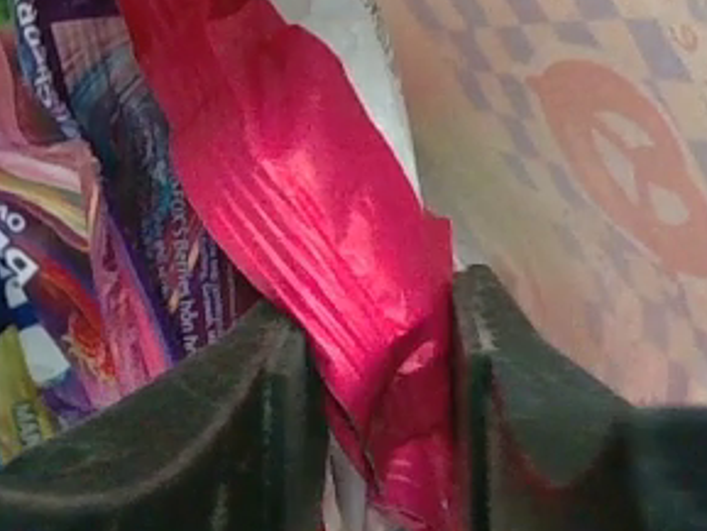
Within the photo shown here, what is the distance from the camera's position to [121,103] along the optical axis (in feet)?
0.480

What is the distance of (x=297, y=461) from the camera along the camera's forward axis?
11.7cm

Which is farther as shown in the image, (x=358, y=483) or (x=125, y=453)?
(x=358, y=483)

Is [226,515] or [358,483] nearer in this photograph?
[226,515]

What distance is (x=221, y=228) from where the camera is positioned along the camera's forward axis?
0.414ft

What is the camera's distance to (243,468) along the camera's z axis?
87 millimetres

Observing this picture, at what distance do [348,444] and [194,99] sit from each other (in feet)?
0.166

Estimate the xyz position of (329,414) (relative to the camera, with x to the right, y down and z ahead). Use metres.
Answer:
(-0.003, 0.019, 0.127)

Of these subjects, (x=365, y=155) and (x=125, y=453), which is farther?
(x=365, y=155)

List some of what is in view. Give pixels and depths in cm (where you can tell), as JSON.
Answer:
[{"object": "purple packet", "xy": [35, 74]}, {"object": "crumpled red snack packet", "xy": [267, 123], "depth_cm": 12.8}]

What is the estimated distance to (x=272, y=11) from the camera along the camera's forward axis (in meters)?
0.140

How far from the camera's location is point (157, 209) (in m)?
0.145

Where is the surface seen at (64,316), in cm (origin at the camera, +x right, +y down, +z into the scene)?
(-5.3, 0.9, 18.3)

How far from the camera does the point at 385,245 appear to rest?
0.126m

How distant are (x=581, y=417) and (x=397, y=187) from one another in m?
0.054

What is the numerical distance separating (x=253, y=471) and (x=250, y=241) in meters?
0.040

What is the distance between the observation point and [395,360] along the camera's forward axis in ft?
0.407
